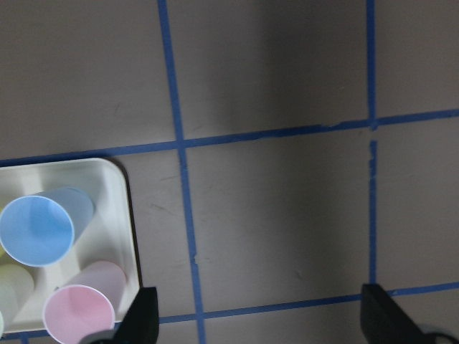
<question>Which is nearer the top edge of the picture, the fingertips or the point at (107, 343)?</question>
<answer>the fingertips</answer>
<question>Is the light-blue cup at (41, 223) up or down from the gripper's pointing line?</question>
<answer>down</answer>
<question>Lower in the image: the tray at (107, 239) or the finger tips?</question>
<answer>the finger tips</answer>
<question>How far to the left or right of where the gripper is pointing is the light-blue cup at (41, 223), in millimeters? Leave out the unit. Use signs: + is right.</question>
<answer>-240</answer>
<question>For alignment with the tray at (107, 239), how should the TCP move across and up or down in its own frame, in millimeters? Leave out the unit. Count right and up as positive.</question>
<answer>-174, -59</answer>
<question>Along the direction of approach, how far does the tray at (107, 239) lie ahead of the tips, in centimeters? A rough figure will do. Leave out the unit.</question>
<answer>26</answer>
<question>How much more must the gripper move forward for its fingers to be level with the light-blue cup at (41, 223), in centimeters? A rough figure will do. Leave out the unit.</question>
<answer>23</answer>
